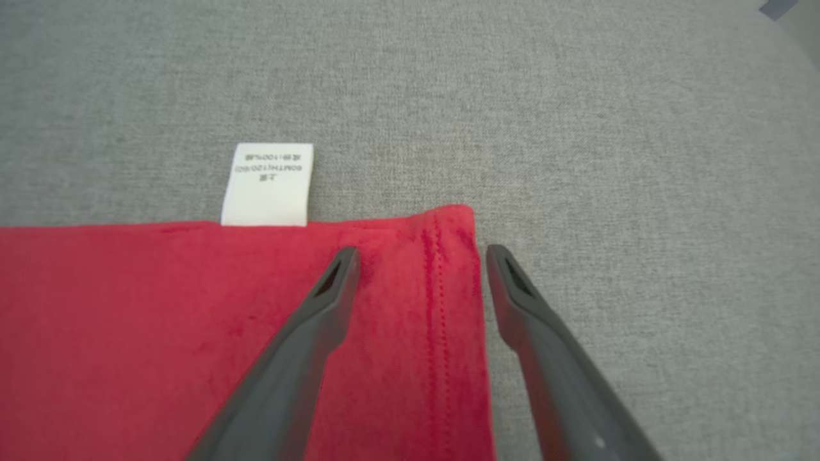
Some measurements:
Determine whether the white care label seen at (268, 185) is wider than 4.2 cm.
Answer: No
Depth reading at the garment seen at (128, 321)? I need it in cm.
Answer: 9.3 cm
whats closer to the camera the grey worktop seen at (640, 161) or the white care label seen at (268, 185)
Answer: The white care label
